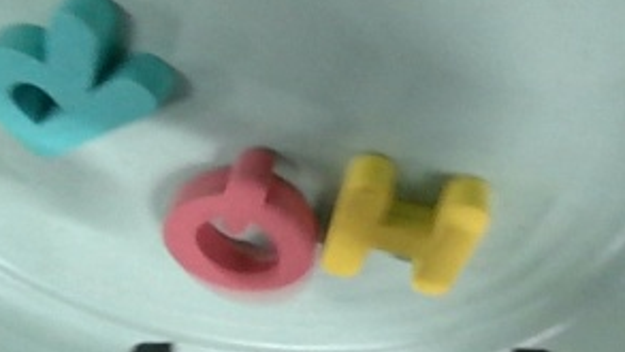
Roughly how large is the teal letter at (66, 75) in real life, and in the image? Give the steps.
Physical span ≈ 2.5 cm
Endpoints: (22, 24), (112, 127)
Span in pixels = √((112 - 22)² + (127 - 24)²) = 137 px
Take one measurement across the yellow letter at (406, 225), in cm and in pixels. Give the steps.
Physical span ≈ 3.1 cm
Endpoints: (333, 210), (481, 242)
Span in pixels = √((481 - 333)² + (242 - 210)²) = 151 px
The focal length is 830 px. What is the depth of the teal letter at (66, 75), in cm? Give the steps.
Distance from the camera = focal length × physical span / span in pixels = 830 × 2.5 / 137 = 15.1 cm
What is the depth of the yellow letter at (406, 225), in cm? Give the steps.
Distance from the camera = focal length × physical span / span in pixels = 830 × 3.1 / 151 = 17.0 cm
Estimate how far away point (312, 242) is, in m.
0.177
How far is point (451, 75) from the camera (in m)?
0.153
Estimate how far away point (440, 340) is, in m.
0.202
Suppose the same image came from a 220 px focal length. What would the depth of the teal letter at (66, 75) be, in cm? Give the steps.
Distance from the camera = focal length × physical span / span in pixels = 220 × 2.5 / 137 = 4.0 cm
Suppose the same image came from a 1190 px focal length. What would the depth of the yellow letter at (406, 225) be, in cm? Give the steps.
Distance from the camera = focal length × physical span / span in pixels = 1190 × 3.1 / 151 = 24.4 cm
